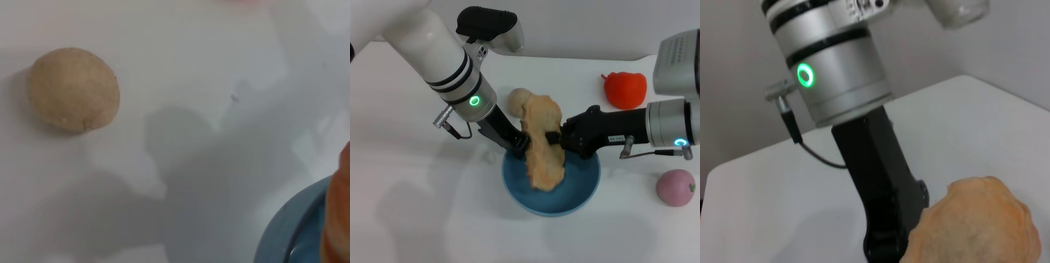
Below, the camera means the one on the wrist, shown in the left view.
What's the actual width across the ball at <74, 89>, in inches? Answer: Looks like 2.3 in.
